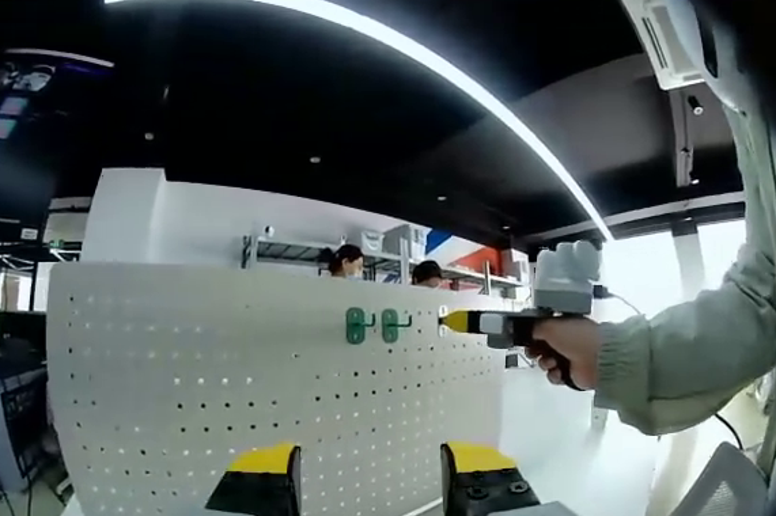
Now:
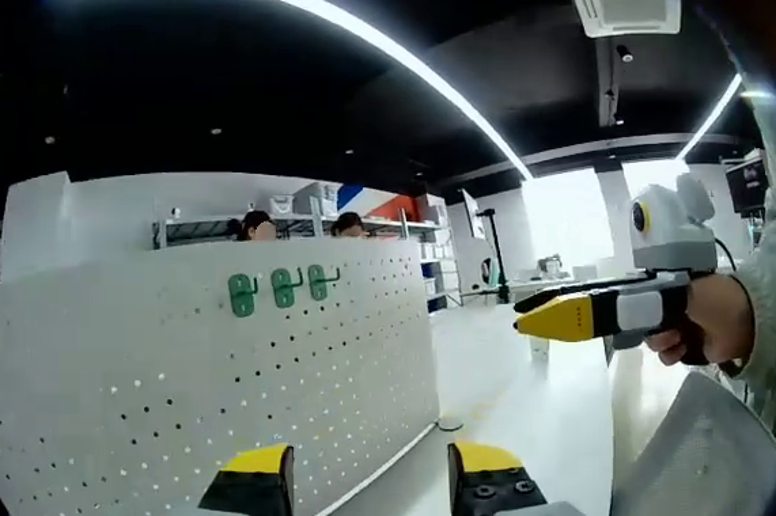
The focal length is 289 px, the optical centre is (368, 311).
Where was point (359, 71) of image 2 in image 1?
[453, 118]
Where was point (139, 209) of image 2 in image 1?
[232, 218]
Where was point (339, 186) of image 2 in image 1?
[428, 231]
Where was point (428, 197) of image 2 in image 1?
[513, 252]
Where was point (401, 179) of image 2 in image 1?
[488, 231]
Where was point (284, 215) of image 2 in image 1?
[374, 252]
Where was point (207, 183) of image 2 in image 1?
[300, 209]
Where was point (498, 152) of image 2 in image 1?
[581, 211]
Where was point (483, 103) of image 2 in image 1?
[568, 159]
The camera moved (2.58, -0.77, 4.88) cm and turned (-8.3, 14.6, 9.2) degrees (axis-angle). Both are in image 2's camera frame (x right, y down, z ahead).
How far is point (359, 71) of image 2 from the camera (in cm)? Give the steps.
Same point in image 1: (453, 118)
Lens distortion: too large to triangulate
Depth ≈ 189.1 cm
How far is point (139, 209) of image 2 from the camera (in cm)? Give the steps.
Same point in image 1: (232, 218)
Lens distortion: too large to triangulate
Depth ≈ 189.8 cm
